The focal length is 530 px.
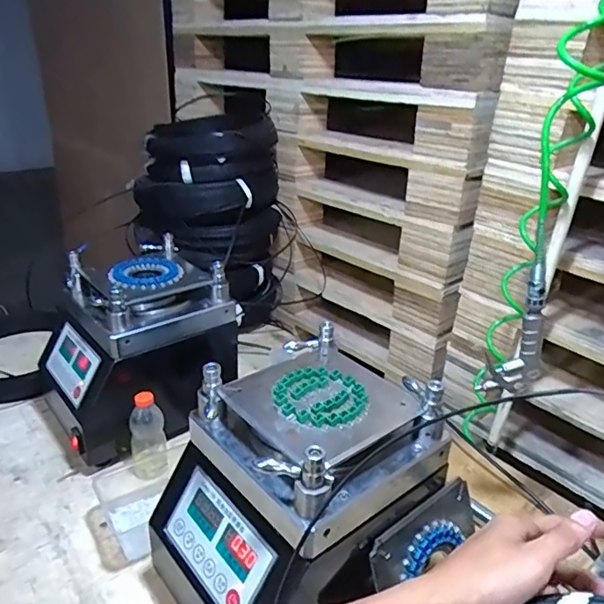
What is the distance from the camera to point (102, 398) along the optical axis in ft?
2.768

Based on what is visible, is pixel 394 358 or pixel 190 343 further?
pixel 394 358

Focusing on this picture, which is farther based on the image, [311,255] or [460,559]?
[311,255]

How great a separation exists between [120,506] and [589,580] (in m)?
0.626

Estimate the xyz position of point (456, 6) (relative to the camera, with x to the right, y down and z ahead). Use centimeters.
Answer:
(26.0, -49.6, 89.0)

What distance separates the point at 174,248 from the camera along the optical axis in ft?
3.351

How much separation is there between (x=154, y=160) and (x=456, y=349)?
2.565 ft

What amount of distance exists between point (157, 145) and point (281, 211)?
330 mm

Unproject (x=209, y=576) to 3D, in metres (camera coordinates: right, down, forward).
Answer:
(-0.098, 0.290, 0.561)

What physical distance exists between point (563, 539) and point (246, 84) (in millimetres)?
1293

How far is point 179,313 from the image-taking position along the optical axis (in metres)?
0.871

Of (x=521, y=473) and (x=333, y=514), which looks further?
(x=521, y=473)

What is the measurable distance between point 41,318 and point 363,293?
2.468 ft

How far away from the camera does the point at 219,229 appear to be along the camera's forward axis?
116.2cm

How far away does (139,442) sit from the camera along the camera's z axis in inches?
32.82

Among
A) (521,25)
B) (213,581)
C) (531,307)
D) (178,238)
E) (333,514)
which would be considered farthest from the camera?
(178,238)

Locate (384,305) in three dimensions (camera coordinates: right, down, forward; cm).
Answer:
(19.0, 0.9, 123.0)

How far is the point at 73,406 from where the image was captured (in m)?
0.828

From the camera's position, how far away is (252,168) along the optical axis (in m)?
1.209

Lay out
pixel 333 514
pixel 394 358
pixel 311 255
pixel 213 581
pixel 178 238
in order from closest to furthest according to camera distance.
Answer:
pixel 333 514 → pixel 213 581 → pixel 178 238 → pixel 394 358 → pixel 311 255

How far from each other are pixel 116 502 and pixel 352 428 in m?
0.452

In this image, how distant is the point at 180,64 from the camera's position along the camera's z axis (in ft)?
5.264

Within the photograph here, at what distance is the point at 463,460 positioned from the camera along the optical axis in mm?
899
